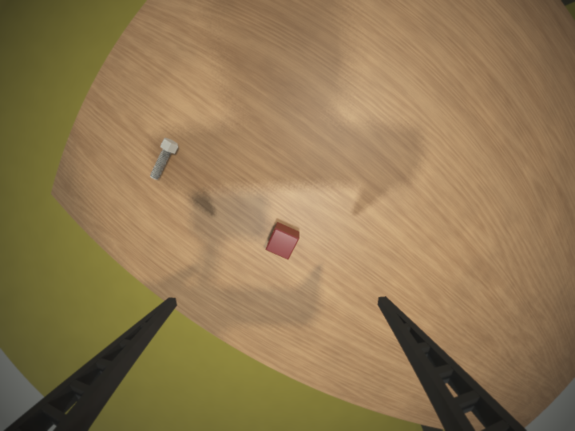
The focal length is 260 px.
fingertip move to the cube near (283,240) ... Right by 0.001 metres, then up by 0.006 metres, then forward by 0.098 metres
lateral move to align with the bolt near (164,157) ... Left by 0.111 metres
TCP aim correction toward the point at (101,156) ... Left by 0.204 metres, then up by 0.090 metres
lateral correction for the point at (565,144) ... Right by 0.394 metres
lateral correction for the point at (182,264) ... Left by 0.107 metres
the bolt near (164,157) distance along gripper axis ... 0.109 metres
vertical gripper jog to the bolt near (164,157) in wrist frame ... Up by 0.081 metres
